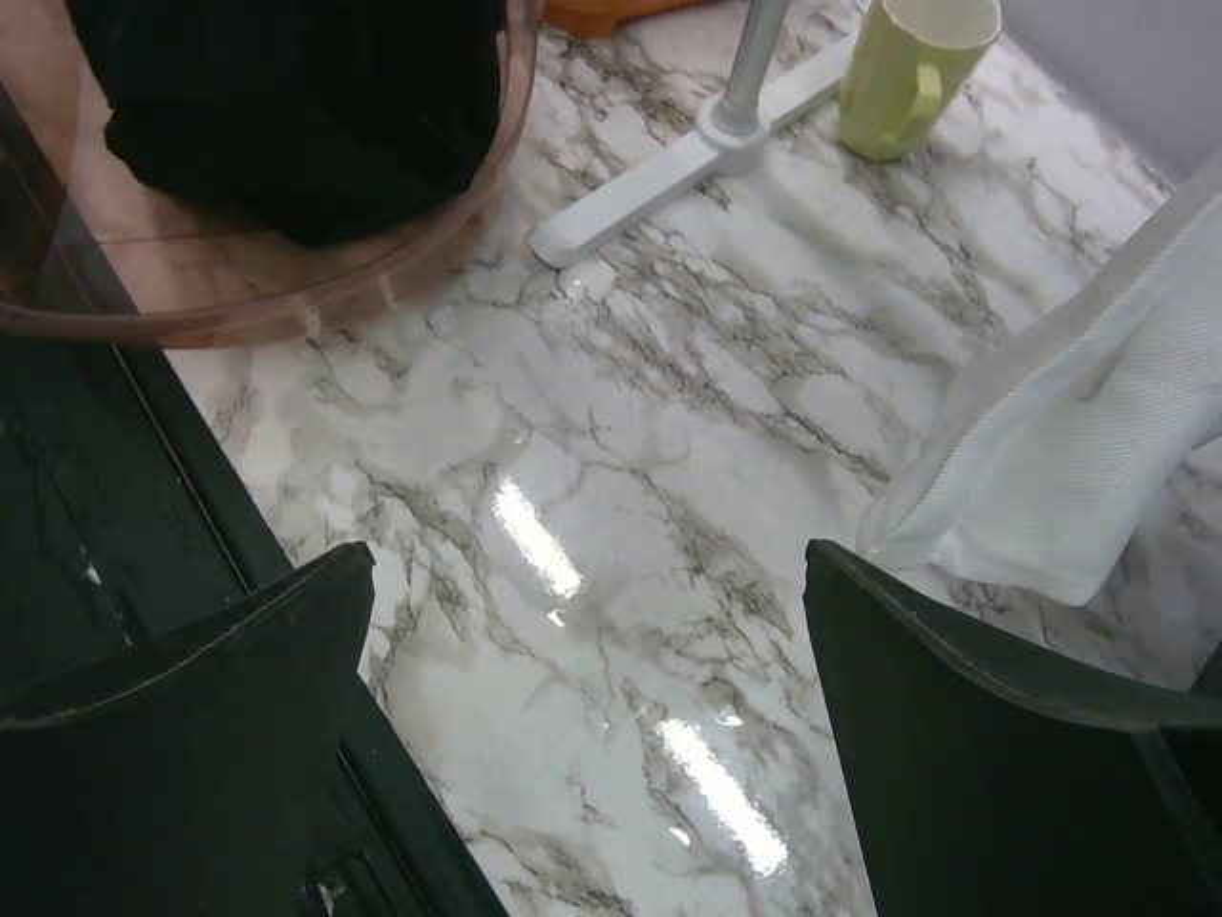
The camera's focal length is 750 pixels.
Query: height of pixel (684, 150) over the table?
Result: 0.02 metres
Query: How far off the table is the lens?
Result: 0.43 metres
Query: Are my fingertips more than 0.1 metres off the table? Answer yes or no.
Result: Yes
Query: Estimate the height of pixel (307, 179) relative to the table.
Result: 0.07 metres
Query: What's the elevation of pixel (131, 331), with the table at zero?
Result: 0.10 metres
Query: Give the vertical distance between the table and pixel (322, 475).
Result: 0.00 metres
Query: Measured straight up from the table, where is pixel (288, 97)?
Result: 0.12 metres
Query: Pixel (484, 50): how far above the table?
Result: 0.14 metres
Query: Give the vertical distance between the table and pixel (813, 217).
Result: 0.00 metres
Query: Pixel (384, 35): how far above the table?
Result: 0.15 metres
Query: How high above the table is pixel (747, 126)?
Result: 0.03 metres
